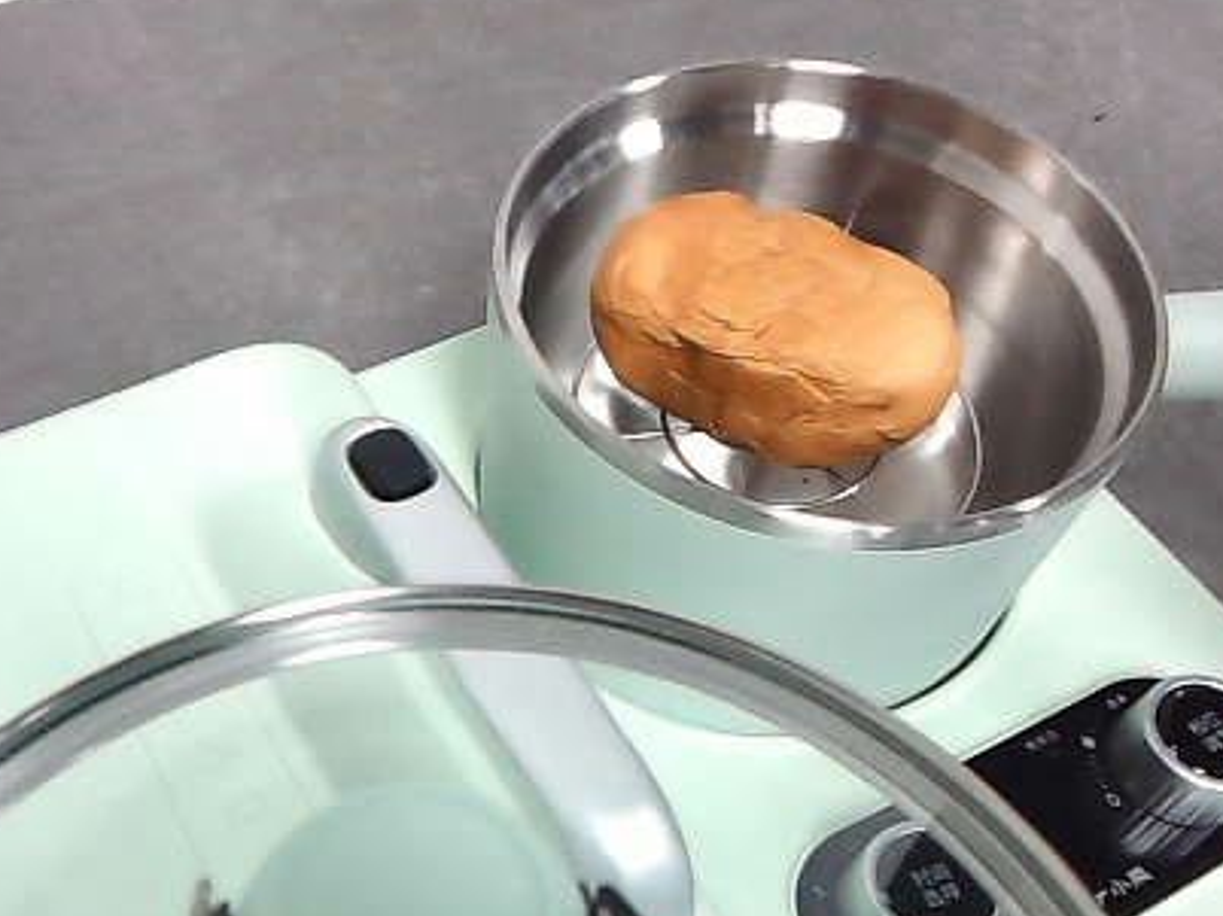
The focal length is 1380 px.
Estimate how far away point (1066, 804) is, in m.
0.344
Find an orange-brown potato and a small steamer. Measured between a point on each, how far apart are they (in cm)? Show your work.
Orange-brown potato: pixel (771, 327), depth ≈ 33.0 cm
Small steamer: pixel (847, 488), depth ≈ 36.6 cm
Difference in the image plane ≈ 4.6 cm
Depth difference = 36.6 - 33.0 = 3.6 cm
Total distance = √(difference in the image plane² + depth difference²) = √(4.6² + 3.6²) = 5.8 cm
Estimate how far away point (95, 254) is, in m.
0.530
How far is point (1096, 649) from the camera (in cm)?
37.2
